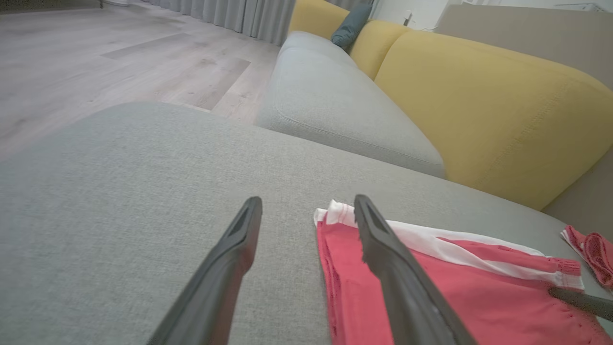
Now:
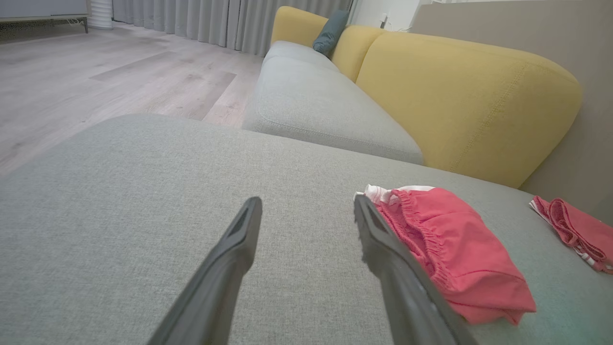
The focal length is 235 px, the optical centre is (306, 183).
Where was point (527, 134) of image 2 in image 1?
[561, 155]
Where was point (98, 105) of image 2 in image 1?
[107, 85]
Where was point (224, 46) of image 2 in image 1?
[240, 31]
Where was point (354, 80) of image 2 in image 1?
[373, 78]
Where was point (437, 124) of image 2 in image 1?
[463, 135]
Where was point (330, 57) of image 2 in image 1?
[349, 52]
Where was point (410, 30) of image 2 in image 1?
[435, 30]
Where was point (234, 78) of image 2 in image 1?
[248, 66]
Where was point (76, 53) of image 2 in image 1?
[89, 29]
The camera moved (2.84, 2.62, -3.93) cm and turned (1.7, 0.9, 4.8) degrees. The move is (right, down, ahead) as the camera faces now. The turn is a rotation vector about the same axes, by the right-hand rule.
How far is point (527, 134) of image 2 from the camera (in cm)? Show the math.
Same point in image 1: (561, 155)
Lens distortion: too large to triangulate
Depth by eye ~ 61.6 cm
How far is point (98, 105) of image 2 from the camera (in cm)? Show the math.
Same point in image 1: (107, 85)
Lens distortion: too large to triangulate
Depth by eye ~ 110.1 cm
